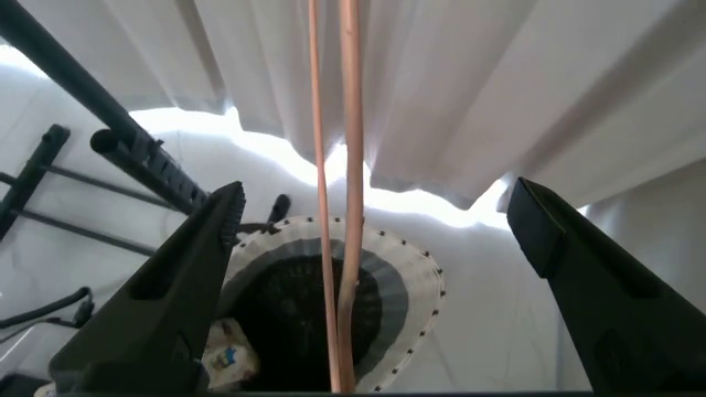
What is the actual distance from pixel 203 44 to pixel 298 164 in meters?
0.419

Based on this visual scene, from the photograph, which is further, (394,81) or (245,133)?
(245,133)

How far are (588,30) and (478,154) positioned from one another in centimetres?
36.1

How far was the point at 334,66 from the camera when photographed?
0.686 m

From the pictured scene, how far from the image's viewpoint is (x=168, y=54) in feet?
2.742

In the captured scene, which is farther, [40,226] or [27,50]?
[40,226]

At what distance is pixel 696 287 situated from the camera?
71.6 centimetres

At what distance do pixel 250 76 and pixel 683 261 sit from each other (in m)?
1.025

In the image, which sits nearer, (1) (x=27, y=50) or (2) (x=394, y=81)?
(1) (x=27, y=50)

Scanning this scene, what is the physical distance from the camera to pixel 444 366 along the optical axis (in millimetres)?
984

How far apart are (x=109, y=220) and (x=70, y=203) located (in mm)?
129

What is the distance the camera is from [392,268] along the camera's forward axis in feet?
2.449

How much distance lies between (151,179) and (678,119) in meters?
0.824

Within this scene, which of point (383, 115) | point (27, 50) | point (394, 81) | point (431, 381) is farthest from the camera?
point (431, 381)

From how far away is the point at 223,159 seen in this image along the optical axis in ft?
3.588

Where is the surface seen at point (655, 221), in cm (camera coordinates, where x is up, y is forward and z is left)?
(-5.4, 84.3, -73.7)

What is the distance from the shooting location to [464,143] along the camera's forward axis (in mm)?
791

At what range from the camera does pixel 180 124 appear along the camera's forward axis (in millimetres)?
1102

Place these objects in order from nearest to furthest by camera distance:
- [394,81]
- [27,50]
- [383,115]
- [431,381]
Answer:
[27,50] → [394,81] → [383,115] → [431,381]

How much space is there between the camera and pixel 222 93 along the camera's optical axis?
0.969 metres

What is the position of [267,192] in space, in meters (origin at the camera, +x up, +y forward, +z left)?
(0.018, 1.078, 0.244)

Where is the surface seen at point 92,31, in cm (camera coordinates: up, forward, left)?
(38.3, 81.0, 58.7)

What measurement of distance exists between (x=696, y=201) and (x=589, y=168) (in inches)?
9.10
